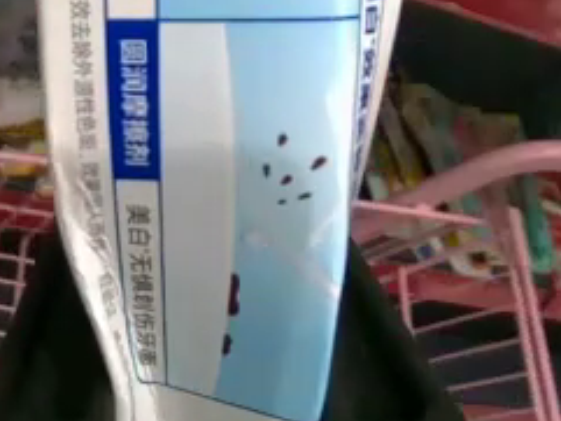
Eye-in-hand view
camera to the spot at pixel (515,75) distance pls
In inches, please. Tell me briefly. Measured from the camera, the spot at pixel (515,75) is 40.2 inches away.
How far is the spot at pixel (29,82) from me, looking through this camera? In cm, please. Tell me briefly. The camera sees the spot at pixel (29,82) at a depth of 62.8 centimetres.
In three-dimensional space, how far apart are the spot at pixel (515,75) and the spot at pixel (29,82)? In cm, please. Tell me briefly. Between the spot at pixel (515,75) and the spot at pixel (29,82), the distance is 63.6 centimetres.
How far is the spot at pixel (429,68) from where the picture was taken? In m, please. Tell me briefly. The spot at pixel (429,68) has a depth from the camera of 0.980 metres.
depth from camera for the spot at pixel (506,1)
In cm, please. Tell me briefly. Along the camera's viewing axis, the spot at pixel (506,1) is 48.6 centimetres out.
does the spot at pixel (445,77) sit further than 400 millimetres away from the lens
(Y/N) Y
